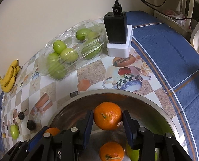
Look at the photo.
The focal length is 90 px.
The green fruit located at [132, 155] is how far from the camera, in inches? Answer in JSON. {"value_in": 3.3}
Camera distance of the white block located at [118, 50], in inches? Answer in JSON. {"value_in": 7.4}
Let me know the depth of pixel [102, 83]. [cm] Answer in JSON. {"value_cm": 18.3}
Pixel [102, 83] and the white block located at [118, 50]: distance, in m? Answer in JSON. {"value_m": 0.079}
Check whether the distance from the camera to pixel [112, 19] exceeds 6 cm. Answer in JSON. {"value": true}
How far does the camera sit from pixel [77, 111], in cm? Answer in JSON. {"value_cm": 15.3}
